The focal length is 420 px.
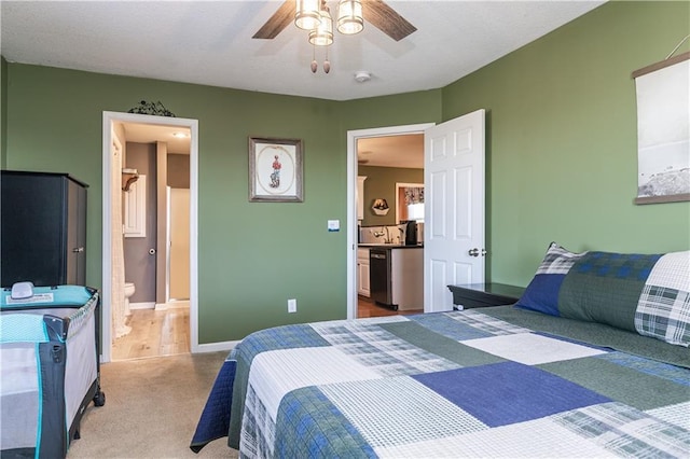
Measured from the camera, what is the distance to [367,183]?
26.7 feet

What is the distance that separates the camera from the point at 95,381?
2521 millimetres

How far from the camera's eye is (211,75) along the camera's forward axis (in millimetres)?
3590

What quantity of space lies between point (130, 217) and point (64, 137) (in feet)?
8.70

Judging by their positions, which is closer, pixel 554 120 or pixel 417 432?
pixel 417 432

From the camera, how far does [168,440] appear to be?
85.4 inches

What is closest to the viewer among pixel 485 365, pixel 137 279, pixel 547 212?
pixel 485 365

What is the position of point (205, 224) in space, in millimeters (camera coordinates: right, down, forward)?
(-1273, -44, 3822)

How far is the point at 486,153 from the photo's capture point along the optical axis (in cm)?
344

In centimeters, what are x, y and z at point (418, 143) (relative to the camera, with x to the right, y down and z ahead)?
(109, -127, 619)

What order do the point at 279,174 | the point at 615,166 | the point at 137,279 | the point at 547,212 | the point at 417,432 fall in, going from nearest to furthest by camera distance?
the point at 417,432 → the point at 615,166 → the point at 547,212 → the point at 279,174 → the point at 137,279

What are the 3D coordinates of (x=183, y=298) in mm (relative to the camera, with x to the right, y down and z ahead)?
(-2436, 1051, 6336)

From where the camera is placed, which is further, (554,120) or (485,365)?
(554,120)

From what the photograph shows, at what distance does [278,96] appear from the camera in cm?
409

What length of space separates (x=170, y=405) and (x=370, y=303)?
13.1 ft

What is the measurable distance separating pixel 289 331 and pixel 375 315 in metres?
3.82

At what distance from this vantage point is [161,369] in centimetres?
331

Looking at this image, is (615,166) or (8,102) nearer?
(615,166)

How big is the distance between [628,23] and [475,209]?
1.49m

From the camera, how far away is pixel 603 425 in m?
0.87

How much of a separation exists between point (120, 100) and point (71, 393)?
2560 millimetres

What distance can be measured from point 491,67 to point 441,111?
70 centimetres

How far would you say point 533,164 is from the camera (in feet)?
9.77
